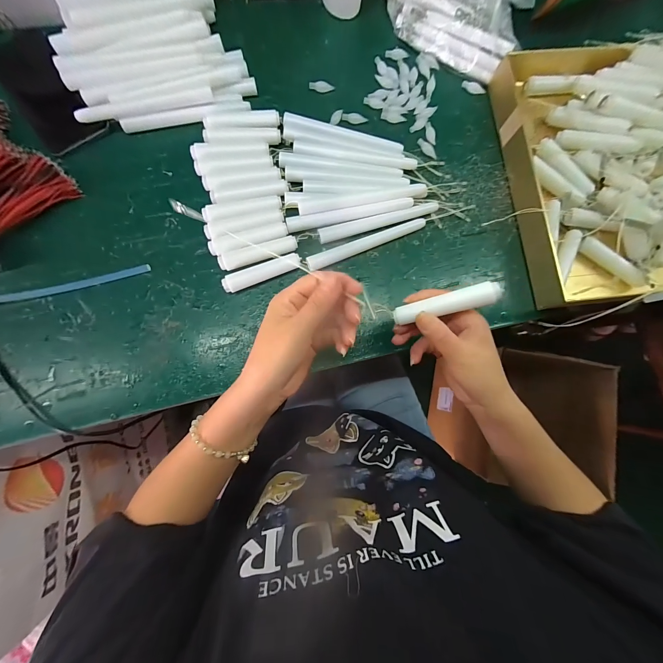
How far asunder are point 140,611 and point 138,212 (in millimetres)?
366

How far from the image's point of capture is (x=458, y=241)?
358 mm

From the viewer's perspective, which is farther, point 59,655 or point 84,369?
point 84,369

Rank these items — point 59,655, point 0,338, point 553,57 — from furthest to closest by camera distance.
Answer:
1. point 553,57
2. point 0,338
3. point 59,655

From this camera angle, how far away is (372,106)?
0.37 metres

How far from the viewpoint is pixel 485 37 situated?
34.9cm

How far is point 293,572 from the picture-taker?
7.78 inches

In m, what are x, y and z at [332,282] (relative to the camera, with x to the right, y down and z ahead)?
(0.001, -0.037, 0.219)

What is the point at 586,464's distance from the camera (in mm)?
775

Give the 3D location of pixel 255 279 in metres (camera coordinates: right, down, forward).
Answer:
(-0.085, -0.059, 0.325)

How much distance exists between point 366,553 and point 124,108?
498 mm

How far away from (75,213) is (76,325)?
129 mm

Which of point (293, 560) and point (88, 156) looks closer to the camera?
point (293, 560)

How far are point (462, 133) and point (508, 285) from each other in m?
0.21

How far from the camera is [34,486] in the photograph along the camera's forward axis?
1.405 ft

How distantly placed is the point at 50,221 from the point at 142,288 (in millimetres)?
129

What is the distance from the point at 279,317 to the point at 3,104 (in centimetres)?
42.6

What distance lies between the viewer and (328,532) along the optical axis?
0.22 metres

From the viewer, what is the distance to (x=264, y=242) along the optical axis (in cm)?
33.1

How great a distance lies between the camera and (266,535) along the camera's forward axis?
228 millimetres

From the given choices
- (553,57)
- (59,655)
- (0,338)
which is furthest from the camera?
(553,57)

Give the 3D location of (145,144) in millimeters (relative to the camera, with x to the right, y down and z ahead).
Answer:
(-223, -224, 345)
